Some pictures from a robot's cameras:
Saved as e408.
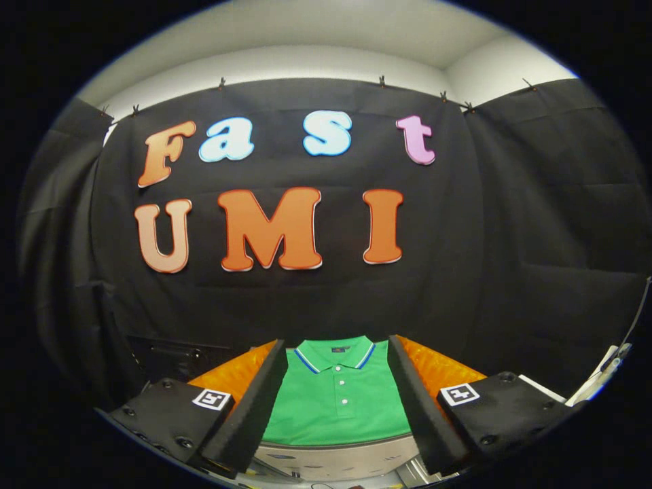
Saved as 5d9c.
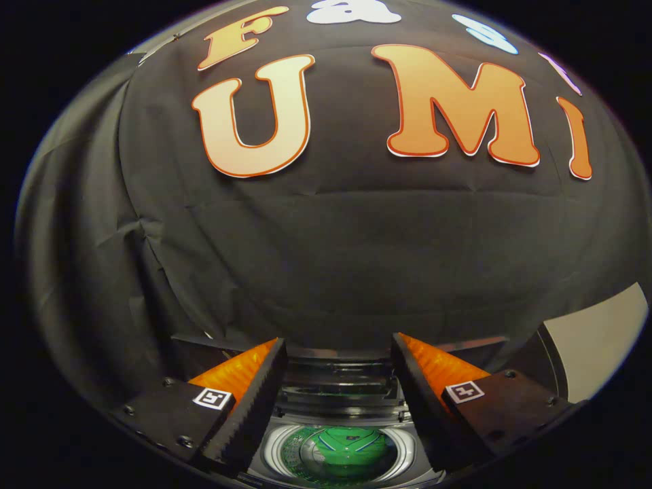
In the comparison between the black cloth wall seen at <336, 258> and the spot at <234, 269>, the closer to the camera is the black cloth wall seen at <336, 258>.
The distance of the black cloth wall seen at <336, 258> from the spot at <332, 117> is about 13.7 in.
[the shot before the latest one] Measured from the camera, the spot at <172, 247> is 27.4 in away.
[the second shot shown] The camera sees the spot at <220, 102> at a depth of 13.9 in.
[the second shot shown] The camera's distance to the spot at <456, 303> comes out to 19.2 in.
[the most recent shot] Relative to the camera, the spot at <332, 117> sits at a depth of 13.6 in.
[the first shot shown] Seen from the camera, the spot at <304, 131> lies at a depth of 28.9 in.
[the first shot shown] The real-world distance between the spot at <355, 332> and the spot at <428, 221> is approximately 23.4 in.
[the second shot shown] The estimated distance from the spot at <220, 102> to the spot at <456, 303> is 32.9 in.
